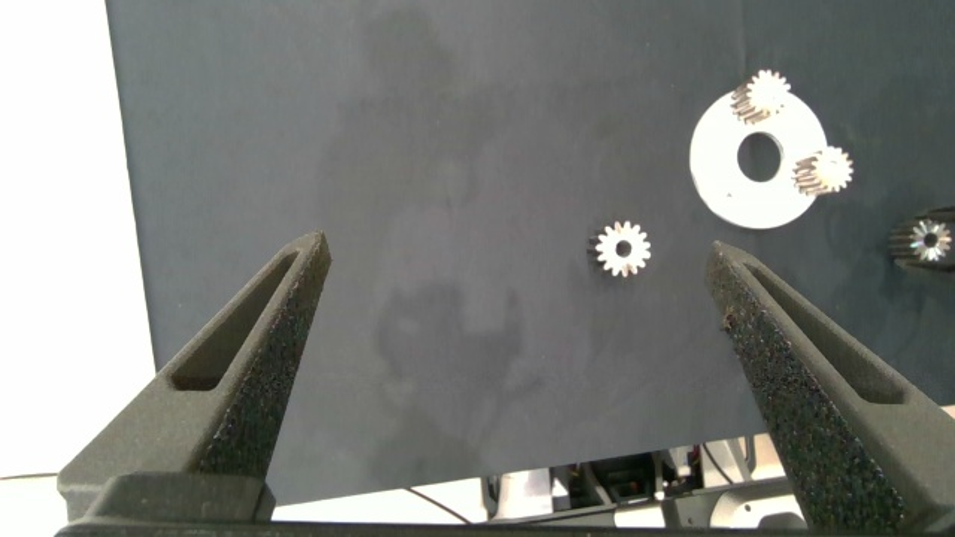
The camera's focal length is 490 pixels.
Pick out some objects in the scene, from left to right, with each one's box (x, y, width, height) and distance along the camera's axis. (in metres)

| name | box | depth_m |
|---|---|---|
| white gear | [595, 221, 56, 56] | 0.450 |
| white round disc | [689, 94, 138, 136] | 0.475 |
| white gear | [731, 70, 60, 55] | 0.451 |
| white gear | [794, 146, 60, 49] | 0.454 |

